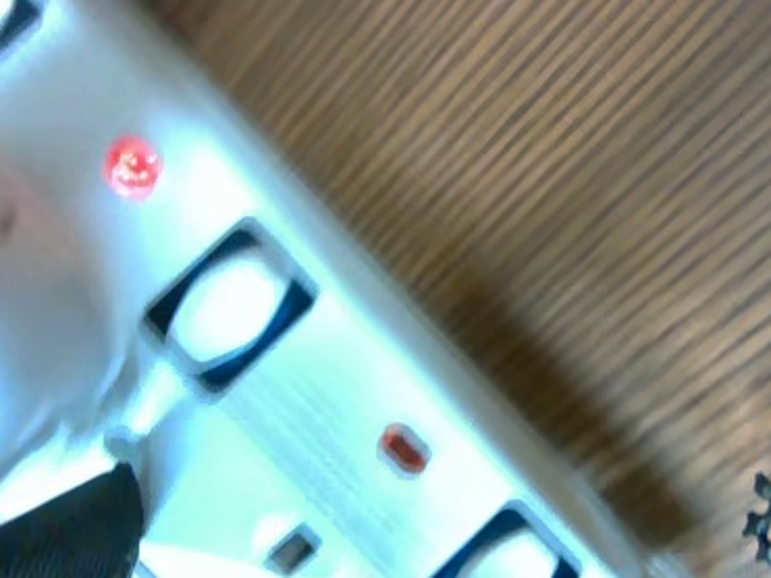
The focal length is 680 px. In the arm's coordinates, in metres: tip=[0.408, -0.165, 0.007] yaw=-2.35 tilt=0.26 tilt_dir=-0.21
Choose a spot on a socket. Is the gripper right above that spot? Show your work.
Socket: at (285, 408)
Spot straight below the gripper: (465, 507)
Gap right in the image ≈ -0.025 m
Gap up in the image ≈ 0.014 m
Image right, in the arm's axes = (cos(yaw), sin(yaw)) = (cos(-2.35), sin(-2.35)) = (-0.703, -0.711)
Image up, in the arm's axes = (-sin(yaw), cos(yaw)) = (0.711, -0.703)
Move = gap right × image right + gap up × image up = -0.025 × (-0.703, -0.711) + 0.014 × (0.711, -0.703) = (0.028, 0.008) m
Goal = tip + move = (0.408, -0.165) + (0.028, 0.008) = (0.436, -0.157) m
Distance to move = √(0.028² + 0.008²) = 0.029 m
Lined up (within 0.02 m)? 0.029 ≥ 0.02, so no
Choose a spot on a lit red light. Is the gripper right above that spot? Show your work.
Lit red light: at (131, 165)
Spot straight below the gripper: (465, 507)
Gap right in the image ≈ -0.046 m
Gap up in the image ≈ 0.047 m
Image right, in the arm's axes = (cos(yaw), sin(yaw)) = (cos(-2.35), sin(-2.35)) = (-0.703, -0.711)
Image up, in the arm's axes = (-sin(yaw), cos(yaw)) = (0.711, -0.703)
Move = gap right × image right + gap up × image up = -0.046 × (-0.703, -0.711) + 0.047 × (0.711, -0.703) = (0.066, 0.000) m
Goal = tip + move = (0.408, -0.165) + (0.066, 0.000) = (0.474, -0.165) m
Distance to move = √(0.066² + 0.000²) = 0.066 m
Lined up (within 0.02 m)? 0.066 ≥ 0.02, so no
